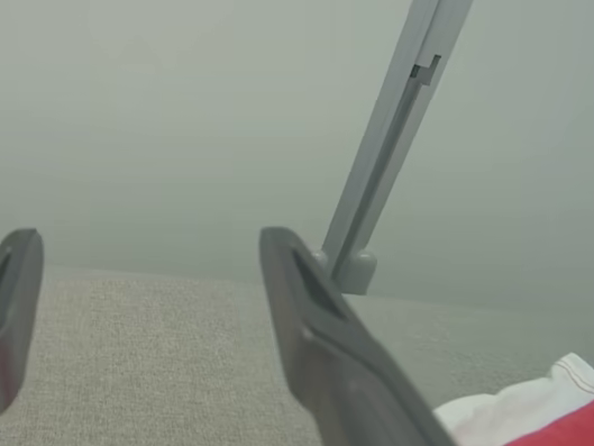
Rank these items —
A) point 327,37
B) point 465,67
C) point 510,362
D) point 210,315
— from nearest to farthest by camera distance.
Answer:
point 210,315 < point 510,362 < point 327,37 < point 465,67

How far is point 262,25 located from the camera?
57.5 cm

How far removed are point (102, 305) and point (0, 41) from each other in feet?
1.092

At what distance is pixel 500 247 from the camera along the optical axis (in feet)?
2.738

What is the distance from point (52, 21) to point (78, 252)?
0.903 feet

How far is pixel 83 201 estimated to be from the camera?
2.008 feet

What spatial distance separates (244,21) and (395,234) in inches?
14.02

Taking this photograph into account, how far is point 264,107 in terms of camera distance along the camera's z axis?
0.622 metres

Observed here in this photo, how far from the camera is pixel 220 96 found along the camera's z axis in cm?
60.0

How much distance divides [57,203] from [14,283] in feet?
1.877

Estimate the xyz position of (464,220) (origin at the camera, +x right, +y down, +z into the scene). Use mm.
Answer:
(213, -4, 794)

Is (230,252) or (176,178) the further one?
(230,252)

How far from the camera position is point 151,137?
599mm

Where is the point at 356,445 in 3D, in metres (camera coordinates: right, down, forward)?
(0.007, 0.027, 0.071)

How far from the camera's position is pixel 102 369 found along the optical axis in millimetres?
283

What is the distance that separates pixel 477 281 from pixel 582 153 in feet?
0.697

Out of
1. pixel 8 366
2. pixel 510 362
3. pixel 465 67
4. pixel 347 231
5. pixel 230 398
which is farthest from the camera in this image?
pixel 347 231

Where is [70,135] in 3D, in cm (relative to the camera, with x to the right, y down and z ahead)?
(-24.5, -9.7, 56.8)

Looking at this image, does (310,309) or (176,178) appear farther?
(176,178)

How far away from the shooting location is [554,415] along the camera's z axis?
335mm

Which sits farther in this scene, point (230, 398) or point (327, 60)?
point (327, 60)

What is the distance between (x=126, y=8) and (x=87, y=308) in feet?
1.098

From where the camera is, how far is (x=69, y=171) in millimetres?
588
